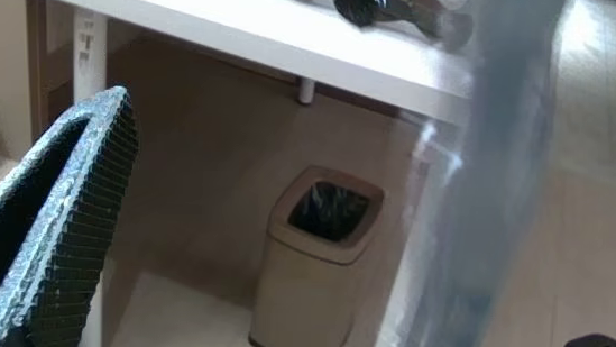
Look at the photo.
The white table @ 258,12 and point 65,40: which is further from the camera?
That's point 65,40.
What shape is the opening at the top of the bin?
Square with rounded corners
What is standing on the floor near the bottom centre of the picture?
A trash bin
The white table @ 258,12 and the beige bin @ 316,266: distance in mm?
Approximately 509mm.
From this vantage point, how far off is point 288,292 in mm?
Roughly 1230mm from the viewpoint.
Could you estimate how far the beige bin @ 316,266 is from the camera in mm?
Somewhere near 1180mm.
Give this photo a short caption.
Looking down beneath a white table
